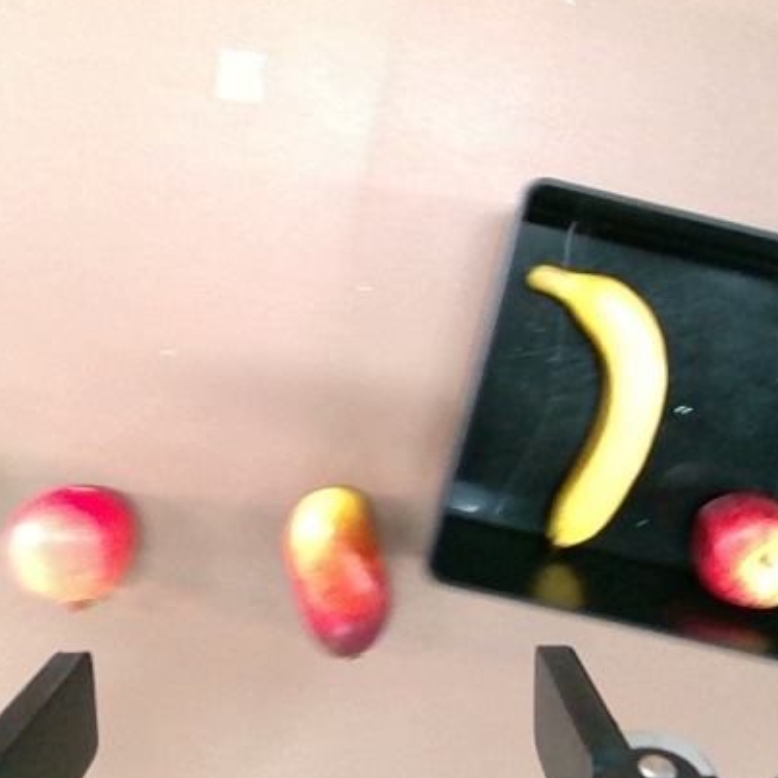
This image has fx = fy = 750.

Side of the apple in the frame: right.
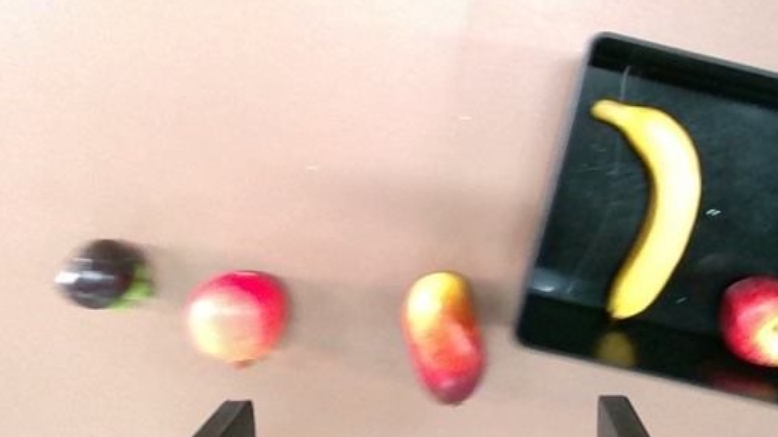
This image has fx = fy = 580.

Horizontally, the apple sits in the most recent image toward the right.
